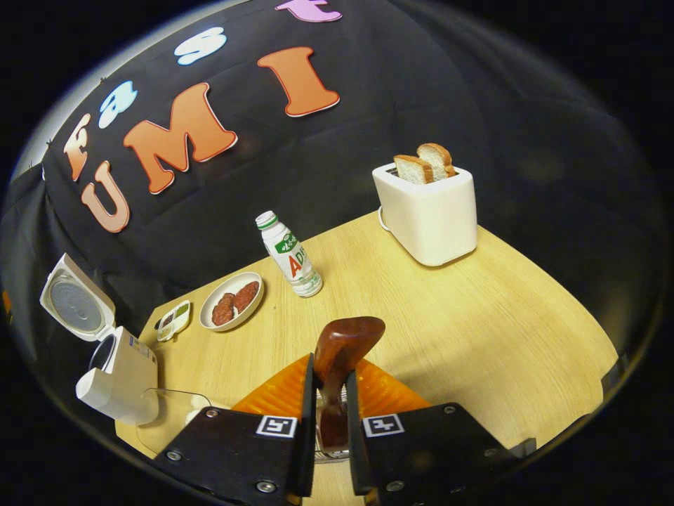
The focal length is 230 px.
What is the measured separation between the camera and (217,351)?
0.388 meters

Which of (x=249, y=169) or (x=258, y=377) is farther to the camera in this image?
(x=249, y=169)

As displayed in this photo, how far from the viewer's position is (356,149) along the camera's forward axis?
58.9cm

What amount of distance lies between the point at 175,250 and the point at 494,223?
4.028ft

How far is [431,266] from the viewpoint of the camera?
1.155ft

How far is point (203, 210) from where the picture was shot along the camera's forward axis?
1.983 ft

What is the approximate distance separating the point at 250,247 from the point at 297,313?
0.399m

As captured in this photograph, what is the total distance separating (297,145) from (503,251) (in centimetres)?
57.7

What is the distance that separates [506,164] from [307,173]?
722mm

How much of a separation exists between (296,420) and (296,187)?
644 millimetres

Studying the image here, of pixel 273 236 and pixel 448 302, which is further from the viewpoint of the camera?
pixel 273 236

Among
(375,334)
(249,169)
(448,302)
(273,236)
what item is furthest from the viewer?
(249,169)

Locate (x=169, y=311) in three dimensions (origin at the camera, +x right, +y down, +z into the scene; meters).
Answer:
(-0.595, 0.236, 0.611)

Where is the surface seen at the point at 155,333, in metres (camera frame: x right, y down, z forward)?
(-0.648, 0.326, 0.557)

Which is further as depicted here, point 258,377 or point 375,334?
point 258,377

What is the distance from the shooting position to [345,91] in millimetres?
477

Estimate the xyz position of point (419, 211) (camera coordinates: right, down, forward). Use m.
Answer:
(0.115, -0.065, 0.293)

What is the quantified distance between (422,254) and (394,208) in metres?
0.102

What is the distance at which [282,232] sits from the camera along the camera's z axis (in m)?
0.368

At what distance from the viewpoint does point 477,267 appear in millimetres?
319

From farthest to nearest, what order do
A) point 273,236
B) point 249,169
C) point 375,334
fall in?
point 249,169 → point 273,236 → point 375,334

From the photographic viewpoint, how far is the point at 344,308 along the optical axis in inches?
14.66

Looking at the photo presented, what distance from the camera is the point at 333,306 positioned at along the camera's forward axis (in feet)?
1.267
